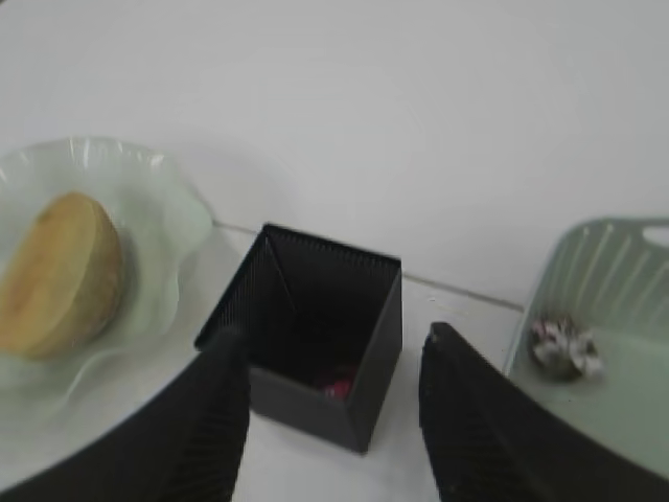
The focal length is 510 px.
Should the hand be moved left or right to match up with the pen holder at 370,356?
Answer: right
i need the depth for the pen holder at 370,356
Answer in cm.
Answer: 21.9 cm
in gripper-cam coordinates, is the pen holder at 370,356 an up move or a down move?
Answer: down
